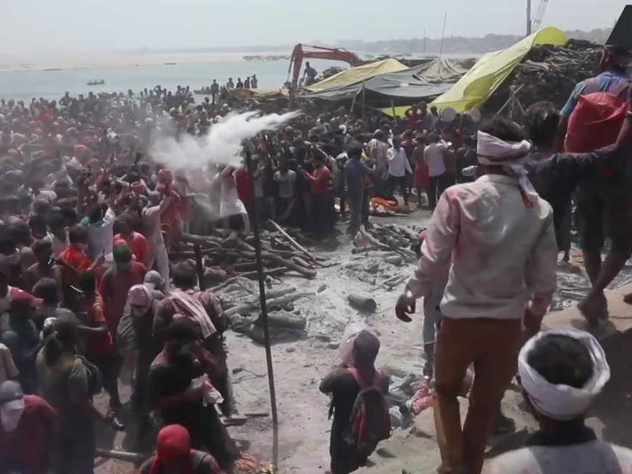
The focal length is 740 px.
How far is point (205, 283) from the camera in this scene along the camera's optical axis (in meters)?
10.5

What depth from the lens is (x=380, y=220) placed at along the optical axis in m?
14.3

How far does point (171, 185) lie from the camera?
366 inches

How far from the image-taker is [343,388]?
4627 mm

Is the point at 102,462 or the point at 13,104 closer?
the point at 102,462

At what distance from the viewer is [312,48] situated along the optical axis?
3180 cm

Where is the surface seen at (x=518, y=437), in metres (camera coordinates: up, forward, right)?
(-1.05, 3.83, 1.06)

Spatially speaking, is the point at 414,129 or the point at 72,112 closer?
the point at 414,129

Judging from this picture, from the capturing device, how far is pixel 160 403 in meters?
4.51

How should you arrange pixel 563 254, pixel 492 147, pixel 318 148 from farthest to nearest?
pixel 318 148 > pixel 563 254 > pixel 492 147

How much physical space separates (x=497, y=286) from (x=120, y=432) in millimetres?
4663

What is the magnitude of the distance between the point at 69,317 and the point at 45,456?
3.19 ft

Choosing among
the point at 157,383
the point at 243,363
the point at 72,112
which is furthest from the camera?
the point at 72,112

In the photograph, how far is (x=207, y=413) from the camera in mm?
4781

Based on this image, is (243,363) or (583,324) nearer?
(583,324)

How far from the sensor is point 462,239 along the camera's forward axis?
308 cm

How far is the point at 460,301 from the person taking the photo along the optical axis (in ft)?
10.2

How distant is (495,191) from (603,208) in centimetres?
161

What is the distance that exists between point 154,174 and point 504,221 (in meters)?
9.19

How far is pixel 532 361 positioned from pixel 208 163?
856cm

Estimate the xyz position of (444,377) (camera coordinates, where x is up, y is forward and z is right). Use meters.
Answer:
(-0.61, 3.19, 0.56)

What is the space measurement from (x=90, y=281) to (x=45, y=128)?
15.9 m

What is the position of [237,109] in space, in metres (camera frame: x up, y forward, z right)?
(4.72, 27.29, -2.88)
